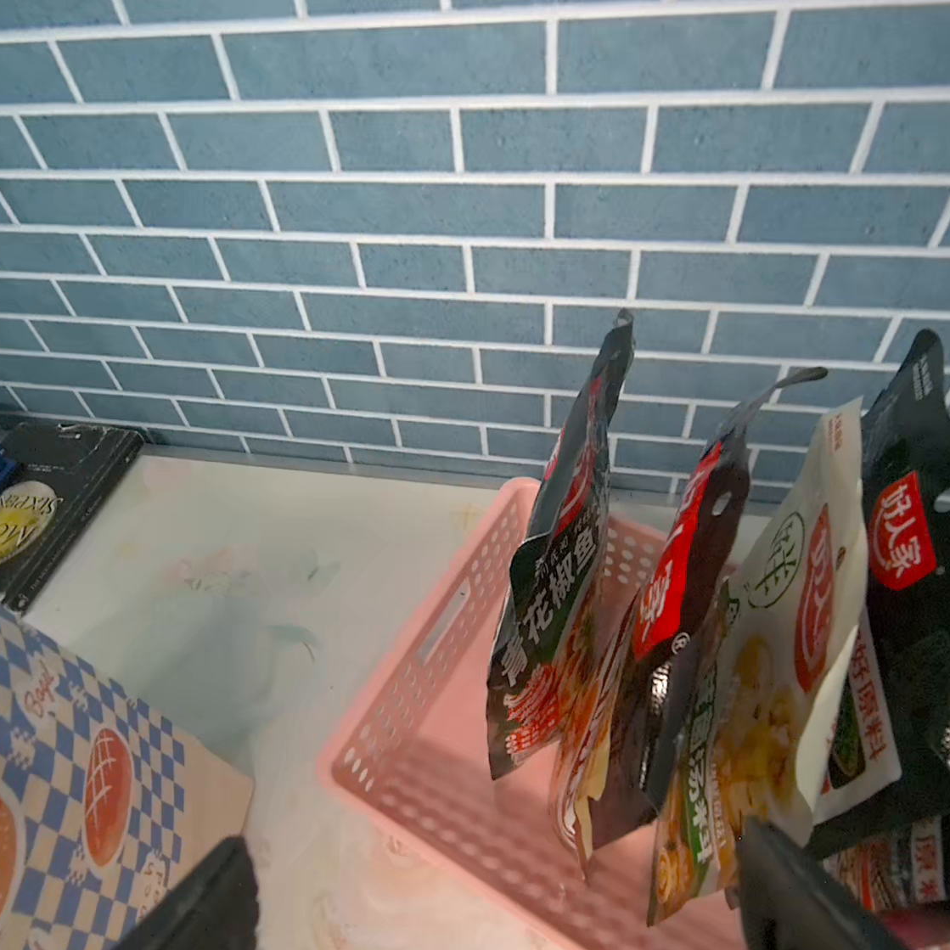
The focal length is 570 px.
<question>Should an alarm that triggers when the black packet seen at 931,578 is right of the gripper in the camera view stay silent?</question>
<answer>no</answer>
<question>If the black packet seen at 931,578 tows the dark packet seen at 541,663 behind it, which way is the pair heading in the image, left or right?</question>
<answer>right</answer>
